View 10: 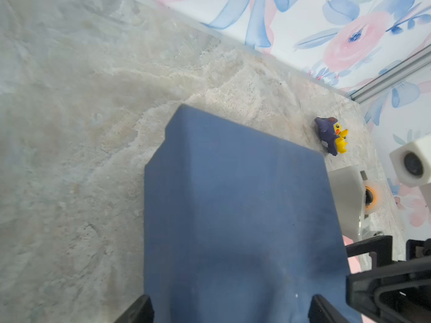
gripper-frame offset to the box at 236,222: right by 0.3 centimetres, up by 2.8 centimetres and forward by 2.1 centimetres
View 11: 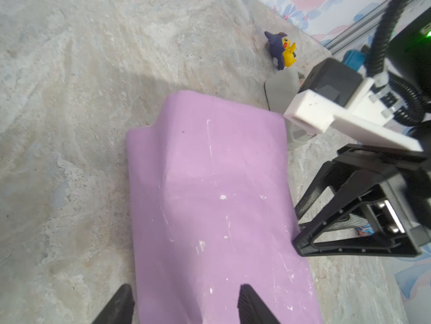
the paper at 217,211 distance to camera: 14.8 centimetres
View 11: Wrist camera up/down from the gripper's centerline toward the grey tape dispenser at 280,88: up
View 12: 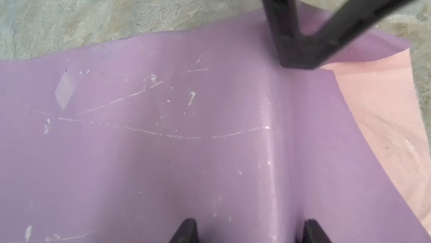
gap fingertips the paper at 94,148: 8.3 centimetres
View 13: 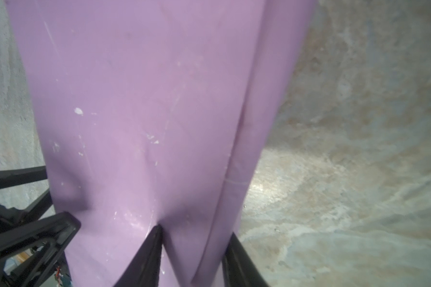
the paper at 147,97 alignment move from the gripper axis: left by 1.8 centimetres and up by 7.2 centimetres
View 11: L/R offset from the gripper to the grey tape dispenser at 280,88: right by 15.9 centimetres
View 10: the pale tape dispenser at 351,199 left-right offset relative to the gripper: right by 17.7 centimetres
